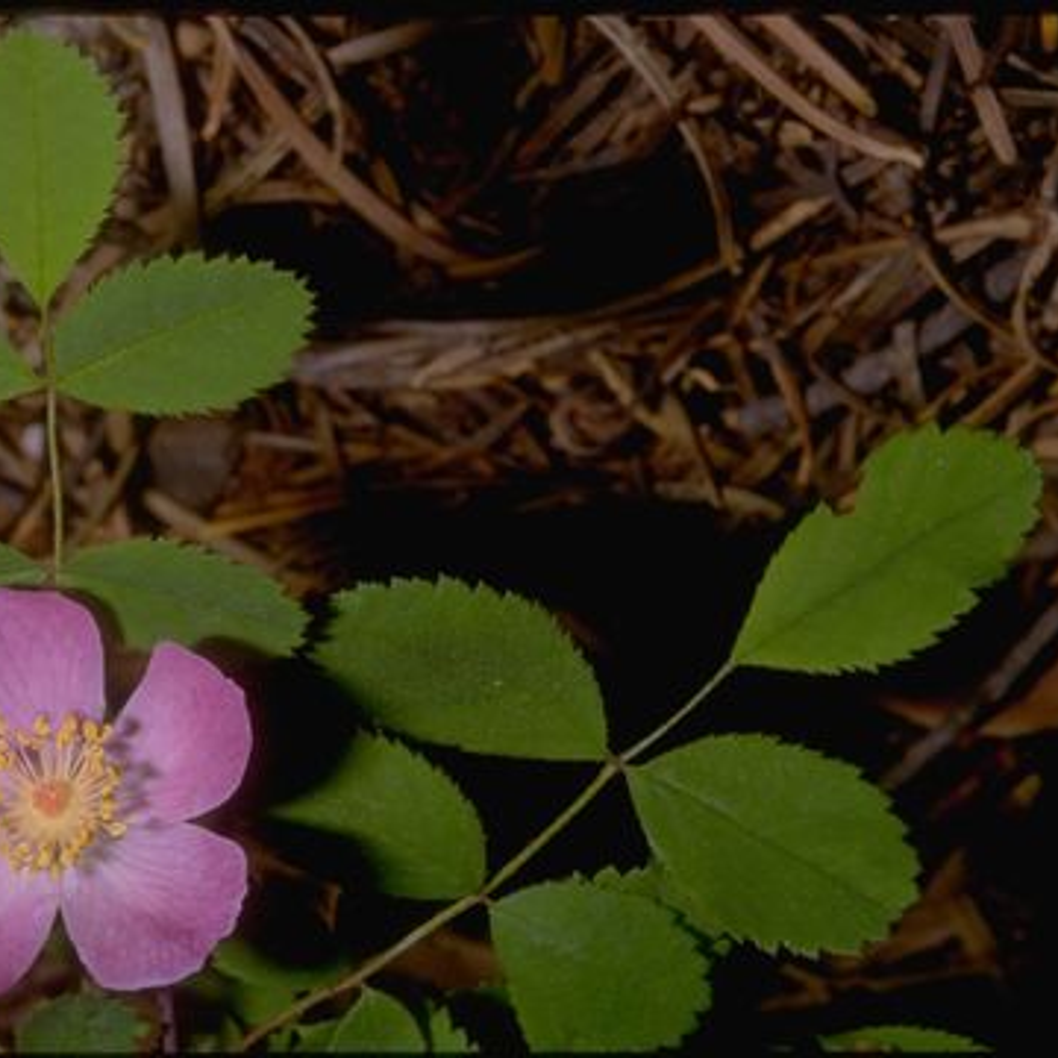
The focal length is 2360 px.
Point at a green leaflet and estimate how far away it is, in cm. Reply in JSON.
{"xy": [894, 553], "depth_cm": 15.4}
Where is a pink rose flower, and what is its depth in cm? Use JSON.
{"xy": [39, 806], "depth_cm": 16.7}
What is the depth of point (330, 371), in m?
0.199
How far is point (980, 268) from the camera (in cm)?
19.4
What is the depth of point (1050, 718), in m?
0.198
